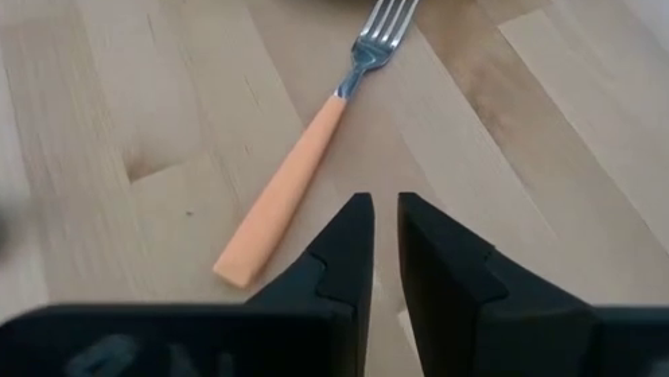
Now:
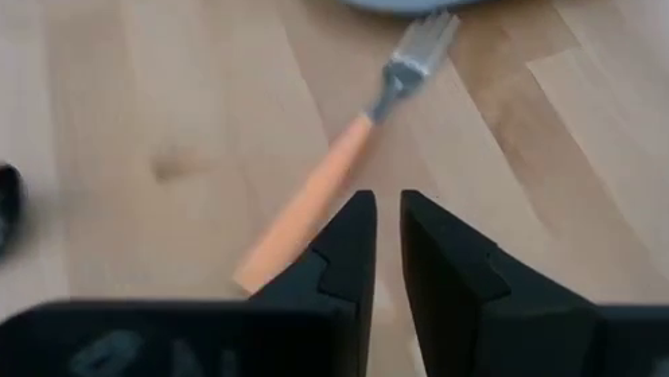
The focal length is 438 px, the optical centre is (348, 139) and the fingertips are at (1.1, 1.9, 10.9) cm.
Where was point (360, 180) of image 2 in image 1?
[337, 156]
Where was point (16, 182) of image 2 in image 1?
out of view
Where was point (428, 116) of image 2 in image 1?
[401, 87]
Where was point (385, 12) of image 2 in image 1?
out of view
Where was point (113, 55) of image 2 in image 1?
[74, 56]
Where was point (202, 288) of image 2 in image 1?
[186, 284]
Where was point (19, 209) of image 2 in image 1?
out of view
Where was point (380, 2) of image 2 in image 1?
out of view
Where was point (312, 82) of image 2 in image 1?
[282, 65]
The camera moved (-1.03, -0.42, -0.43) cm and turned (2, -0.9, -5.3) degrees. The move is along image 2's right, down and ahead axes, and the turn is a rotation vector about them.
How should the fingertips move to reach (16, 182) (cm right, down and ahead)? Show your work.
Match in image 1: out of view, so can't triangulate
Estimated depth ~ 20.3 cm
Right of the camera ~ -15.6 cm
Down from the camera ~ 2.0 cm
From the fingertips = (right, down, depth) - fingertips = (-15.6, 2.0, 20.3) - (1.1, 1.9, 10.9) = (-16.7, 0.1, 9.4) cm
Between the fingers? no
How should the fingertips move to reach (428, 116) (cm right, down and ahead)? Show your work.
Match in image 1: (401, 87)
Lens distortion: small
Without the rotation = (401, 87) rotated by (-2, 0.9, 5.3) degrees = (412, 108)
Disparity in x = 412 - 428 = -16 px
Pixels from centre = 412 - 348 = 64 px
Depth = (focal length * move right - pixels from centre * move ahead) / disparity = (438 * (-1.03) - 64 * (-0.43)) / (-16) = (-451.14 - (-27.52)) / (-16) = -423.62 / (-16) = 26.5 cm
Right of the camera = (x - centre x) * depth / focal length = (428 - 348) * 26.5 / 438 = 4.8 cm
Down from the camera = (y - centre y) * depth / focal length = (116 - 139) * 26.5 / 438 = -1.4 cm
From the fingertips = (right, down, depth) - fingertips = (4.8, -1.4, 26.5) - (1.1, 1.9, 10.9) = (3.7, -3.3, 15.6) cm
Between the fingers? no
